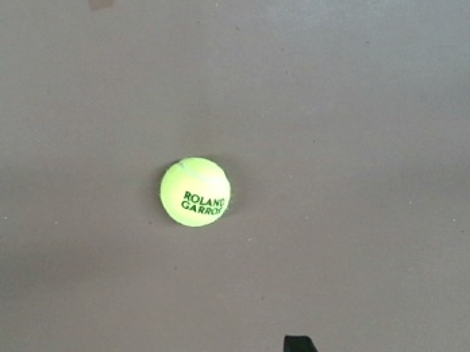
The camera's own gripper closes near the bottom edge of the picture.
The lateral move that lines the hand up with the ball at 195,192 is 0.04 m to the right.
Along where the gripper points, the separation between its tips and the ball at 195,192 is 0.33 m.
